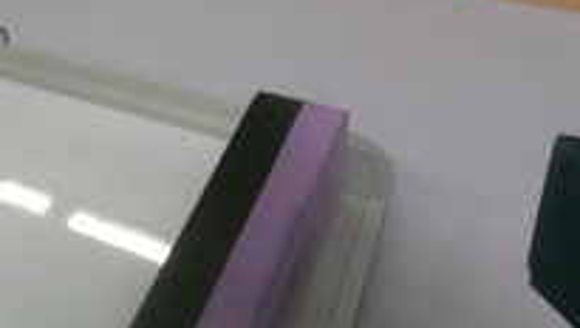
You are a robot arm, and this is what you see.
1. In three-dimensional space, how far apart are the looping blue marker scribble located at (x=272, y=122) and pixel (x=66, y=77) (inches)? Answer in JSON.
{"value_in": null}
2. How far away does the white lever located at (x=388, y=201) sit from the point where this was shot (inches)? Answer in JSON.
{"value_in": null}
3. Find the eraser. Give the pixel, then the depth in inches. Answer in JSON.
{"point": [230, 284], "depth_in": 6.0}
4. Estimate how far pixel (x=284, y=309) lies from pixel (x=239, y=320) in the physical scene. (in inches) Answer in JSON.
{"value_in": 1.4}
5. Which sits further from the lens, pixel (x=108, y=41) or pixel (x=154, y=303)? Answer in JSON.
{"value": "pixel (x=108, y=41)"}
